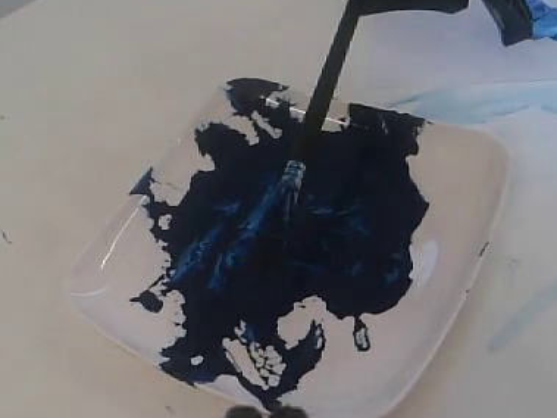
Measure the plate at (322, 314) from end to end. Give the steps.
Real size ≈ 23.7 cm
Endpoints: (138, 179), (459, 308)
Size in the image = sqrt((459 - 138)^2 + (308 - 179)^2) = 346 px
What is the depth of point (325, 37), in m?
0.597
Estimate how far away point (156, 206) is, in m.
0.508
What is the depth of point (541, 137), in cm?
49.2
